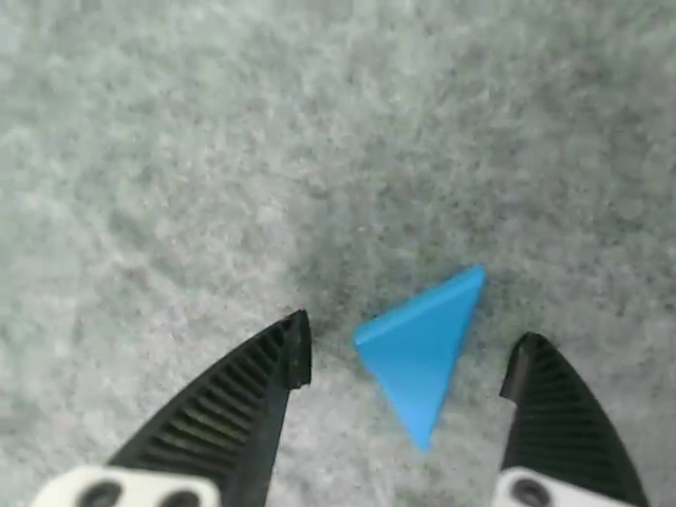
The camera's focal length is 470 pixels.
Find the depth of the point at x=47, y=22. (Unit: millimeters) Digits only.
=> 123
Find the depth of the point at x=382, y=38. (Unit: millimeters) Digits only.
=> 114
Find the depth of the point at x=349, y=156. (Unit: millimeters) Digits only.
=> 120
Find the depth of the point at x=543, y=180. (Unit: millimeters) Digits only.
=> 117
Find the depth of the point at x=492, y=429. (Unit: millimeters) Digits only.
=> 135
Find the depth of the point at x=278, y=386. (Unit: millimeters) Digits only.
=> 110
